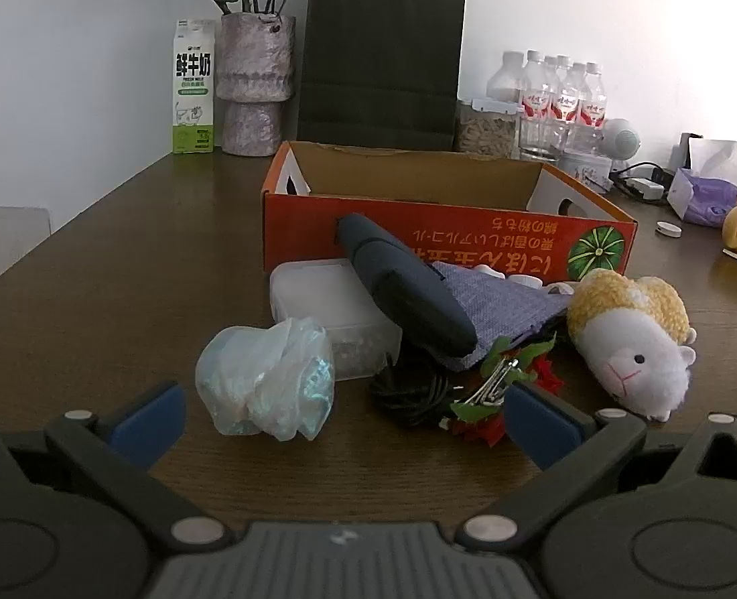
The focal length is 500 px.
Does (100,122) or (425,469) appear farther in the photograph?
(100,122)

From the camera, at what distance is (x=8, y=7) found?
725 mm

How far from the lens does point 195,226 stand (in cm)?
50.5

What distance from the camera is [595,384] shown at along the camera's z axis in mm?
313

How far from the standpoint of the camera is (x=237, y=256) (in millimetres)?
450

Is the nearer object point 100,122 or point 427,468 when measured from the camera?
point 427,468

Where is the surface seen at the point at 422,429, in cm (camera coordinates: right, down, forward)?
(3.0, 7.1, 26.7)

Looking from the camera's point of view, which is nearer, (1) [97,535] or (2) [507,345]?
(1) [97,535]

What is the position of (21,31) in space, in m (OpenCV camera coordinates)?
(-0.733, -0.555, 0.755)

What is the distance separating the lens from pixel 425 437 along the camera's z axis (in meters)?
0.26

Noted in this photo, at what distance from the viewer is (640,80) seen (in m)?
0.84

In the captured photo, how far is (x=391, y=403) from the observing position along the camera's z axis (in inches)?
10.67

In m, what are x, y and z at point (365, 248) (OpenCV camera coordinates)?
(-0.002, -0.031, 0.303)

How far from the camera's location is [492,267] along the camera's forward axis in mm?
415

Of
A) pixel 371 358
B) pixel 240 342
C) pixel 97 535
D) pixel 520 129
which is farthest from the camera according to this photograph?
pixel 520 129

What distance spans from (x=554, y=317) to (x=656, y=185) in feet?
2.26

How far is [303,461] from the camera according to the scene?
0.24 m

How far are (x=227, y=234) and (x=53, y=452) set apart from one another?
433 millimetres

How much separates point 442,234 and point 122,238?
0.32 m

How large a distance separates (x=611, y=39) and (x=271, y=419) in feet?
3.18

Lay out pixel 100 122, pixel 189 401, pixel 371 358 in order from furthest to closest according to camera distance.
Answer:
pixel 100 122 > pixel 371 358 > pixel 189 401

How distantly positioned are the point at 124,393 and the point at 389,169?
0.43 m

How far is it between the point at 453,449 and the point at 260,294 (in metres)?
0.20
